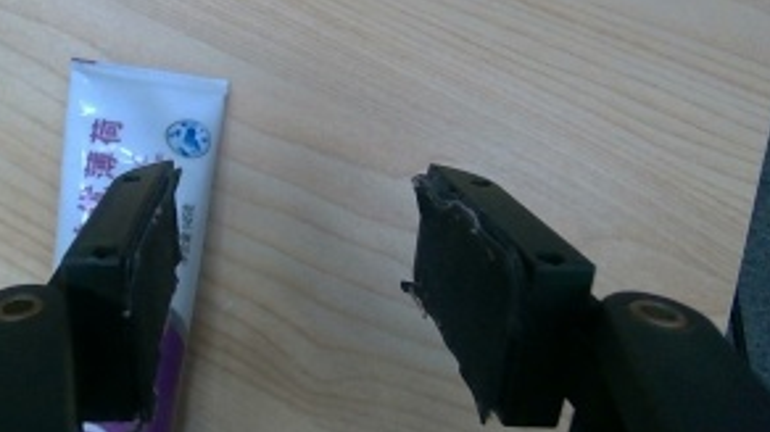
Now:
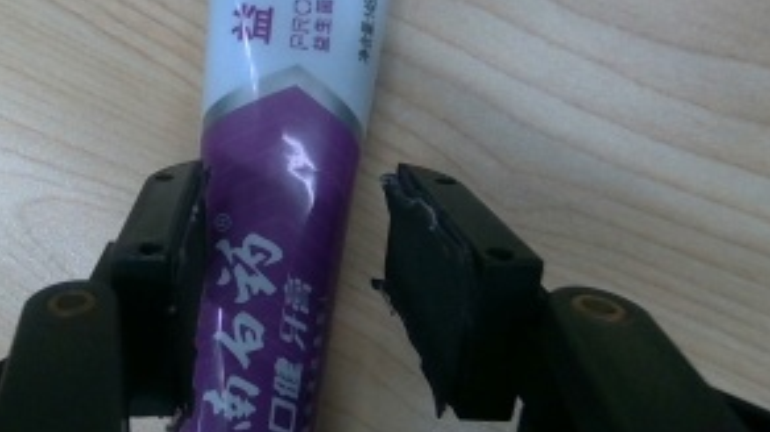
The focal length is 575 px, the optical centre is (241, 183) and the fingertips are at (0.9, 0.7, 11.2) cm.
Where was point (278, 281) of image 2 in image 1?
out of view
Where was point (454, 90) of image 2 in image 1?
[269, 280]
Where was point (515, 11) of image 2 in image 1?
[313, 216]
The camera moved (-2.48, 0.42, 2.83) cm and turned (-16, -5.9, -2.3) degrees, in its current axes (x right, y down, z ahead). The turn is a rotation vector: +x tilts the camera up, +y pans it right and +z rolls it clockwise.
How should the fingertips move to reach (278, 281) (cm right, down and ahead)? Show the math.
Same point in image 1: out of view, so can't triangulate
Estimated depth ≈ 10.4 cm
Right of the camera = (x - centre x) * depth / focal length = (278 - 241) * 10.4 / 575 = 0.7 cm
Down from the camera = (y - centre y) * depth / focal length = (281 - 183) * 10.4 / 575 = 1.8 cm
Offset = (right, down, depth) - fingertips = (0.7, 1.8, 10.4) - (0.9, 0.7, 11.2) = (-0.2, 1.1, -0.8) cm
Between the fingers? yes
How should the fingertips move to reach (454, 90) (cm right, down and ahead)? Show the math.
Same point in image 1: (269, 280)
Lens distortion: small
Without the rotation = (269, 280) rotated by (16, 5.9, 2.3) degrees = (328, 121)
Parallax in x = 328 - 454 = -126 px
Pixels from centre = 328 - 241 = 87 px
Depth = (focal length * move right - pixels from centre * move ahead) / parallax = (575 * (-2.48) - 87 * 2.83) / (-126) = (-1426 - 246.21) / (-126) = -1672.21 / (-126) = 13.3 cm
Right of the camera = (x - centre x) * depth / focal length = (454 - 241) * 13.3 / 575 = 4.9 cm
Down from the camera = (y - centre y) * depth / focal length = (90 - 183) * 13.3 / 575 = -2.2 cm
Offset = (right, down, depth) - fingertips = (4.9, -2.2, 13.3) - (0.9, 0.7, 11.2) = (4.0, -2.9, 2.1) cm
Between the fingers? no
